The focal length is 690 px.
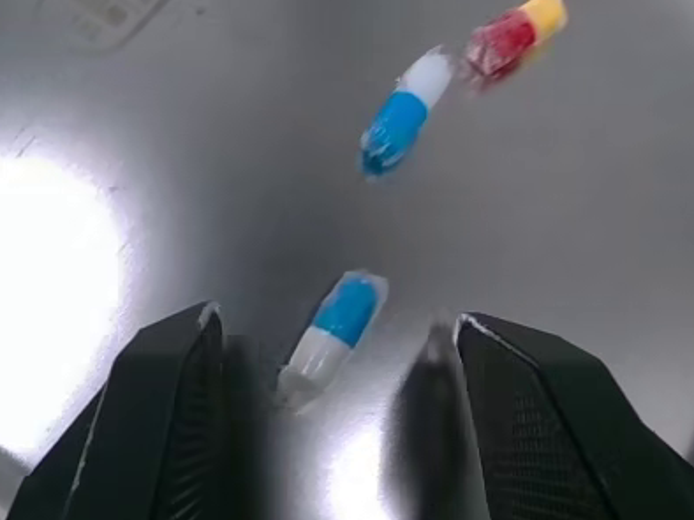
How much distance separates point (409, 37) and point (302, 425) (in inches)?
3.03

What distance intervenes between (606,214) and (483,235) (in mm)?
24

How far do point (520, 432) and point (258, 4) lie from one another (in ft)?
0.306

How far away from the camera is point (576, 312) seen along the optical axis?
0.121m

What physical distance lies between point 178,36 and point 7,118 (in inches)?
1.37

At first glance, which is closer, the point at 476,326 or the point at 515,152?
the point at 476,326

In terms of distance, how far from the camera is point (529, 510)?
8.3cm

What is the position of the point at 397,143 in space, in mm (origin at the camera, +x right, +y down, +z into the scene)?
(9, -21, 124)

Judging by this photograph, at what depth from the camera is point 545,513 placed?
7.6 centimetres

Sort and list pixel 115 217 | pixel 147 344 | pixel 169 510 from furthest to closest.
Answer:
1. pixel 115 217
2. pixel 147 344
3. pixel 169 510

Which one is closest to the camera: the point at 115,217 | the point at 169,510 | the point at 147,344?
the point at 169,510

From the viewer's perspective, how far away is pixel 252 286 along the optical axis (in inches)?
4.45

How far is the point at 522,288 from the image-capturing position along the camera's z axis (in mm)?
121

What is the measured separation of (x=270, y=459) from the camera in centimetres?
10.4

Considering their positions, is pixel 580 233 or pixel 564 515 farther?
pixel 580 233

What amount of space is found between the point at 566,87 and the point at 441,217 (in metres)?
0.039

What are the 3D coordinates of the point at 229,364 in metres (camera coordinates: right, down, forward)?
(-0.019, 0.017, 0.108)

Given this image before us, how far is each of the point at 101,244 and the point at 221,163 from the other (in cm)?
2.5

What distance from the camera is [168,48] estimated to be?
0.127 metres

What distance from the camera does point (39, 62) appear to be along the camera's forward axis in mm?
122

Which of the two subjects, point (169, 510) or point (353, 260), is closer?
point (169, 510)

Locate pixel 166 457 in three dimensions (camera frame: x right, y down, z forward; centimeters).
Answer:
(-1.8, 2.0, 6.6)

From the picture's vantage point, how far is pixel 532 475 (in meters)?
0.081
